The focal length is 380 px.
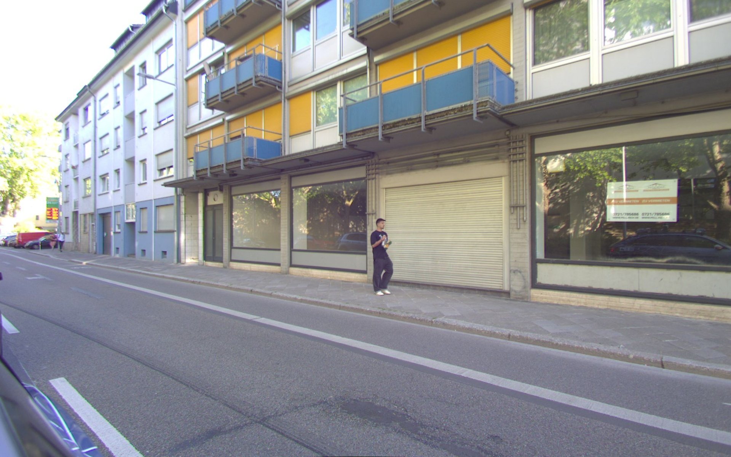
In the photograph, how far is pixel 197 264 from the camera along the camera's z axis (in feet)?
59.6

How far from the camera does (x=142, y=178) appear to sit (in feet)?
74.7

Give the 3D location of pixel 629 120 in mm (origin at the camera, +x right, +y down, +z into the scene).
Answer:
(4777, -1831, 6720)

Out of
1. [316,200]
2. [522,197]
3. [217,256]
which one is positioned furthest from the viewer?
[316,200]

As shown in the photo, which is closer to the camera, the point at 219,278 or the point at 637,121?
the point at 637,121

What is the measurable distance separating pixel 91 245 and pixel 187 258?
58.3ft

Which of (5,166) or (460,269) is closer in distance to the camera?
(460,269)

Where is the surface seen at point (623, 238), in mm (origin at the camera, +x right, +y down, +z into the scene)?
(12235, 520, 17658)

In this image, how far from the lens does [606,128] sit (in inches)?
277

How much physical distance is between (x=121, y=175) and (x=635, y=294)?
27.7m

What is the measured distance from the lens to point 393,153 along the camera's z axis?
10.1 m

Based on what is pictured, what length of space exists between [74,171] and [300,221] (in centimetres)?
3168

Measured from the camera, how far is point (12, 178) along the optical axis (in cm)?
7252

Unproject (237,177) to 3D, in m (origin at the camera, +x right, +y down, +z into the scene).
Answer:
(-4.72, -1.87, 14.70)

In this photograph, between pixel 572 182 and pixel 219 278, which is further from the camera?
pixel 219 278

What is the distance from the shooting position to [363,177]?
10.9 meters

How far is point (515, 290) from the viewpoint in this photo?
796cm

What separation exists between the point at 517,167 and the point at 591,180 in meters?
5.35

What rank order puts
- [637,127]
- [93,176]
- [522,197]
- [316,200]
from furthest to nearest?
[93,176], [316,200], [522,197], [637,127]

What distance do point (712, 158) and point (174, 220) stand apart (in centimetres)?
2030

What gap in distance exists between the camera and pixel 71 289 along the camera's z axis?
1143cm

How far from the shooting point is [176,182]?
16.8 meters

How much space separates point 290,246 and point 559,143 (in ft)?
28.8
